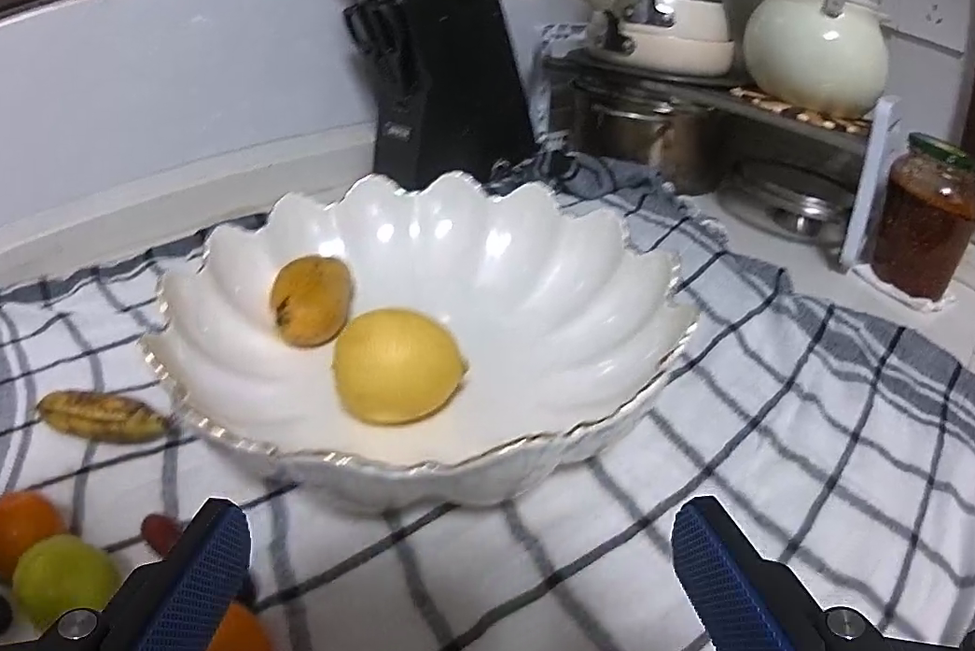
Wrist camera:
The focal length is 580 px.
Does nudging the sauce jar toward the right edge of the picture mean closing in on the lemon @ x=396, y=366 sideways?
no
If the sauce jar were pushed directly away from the centre of the photo, which way would it move in the image, left or right?
right
